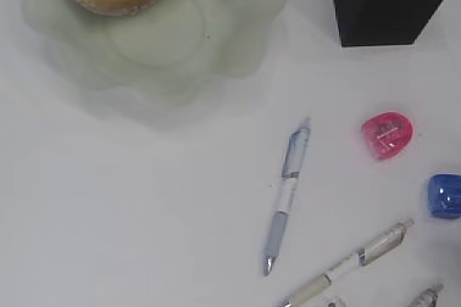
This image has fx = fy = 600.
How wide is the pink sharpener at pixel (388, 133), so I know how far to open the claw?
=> Just about 39 millimeters.
